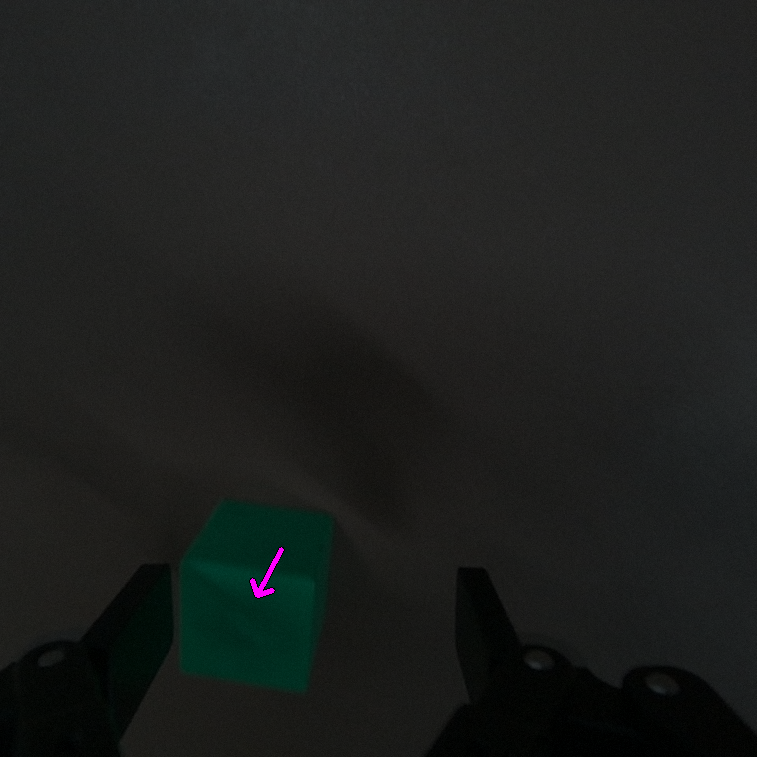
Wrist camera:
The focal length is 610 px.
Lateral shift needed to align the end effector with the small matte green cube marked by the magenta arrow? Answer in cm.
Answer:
left 1.1
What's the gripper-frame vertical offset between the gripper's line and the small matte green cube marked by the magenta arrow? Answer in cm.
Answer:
up 1.5
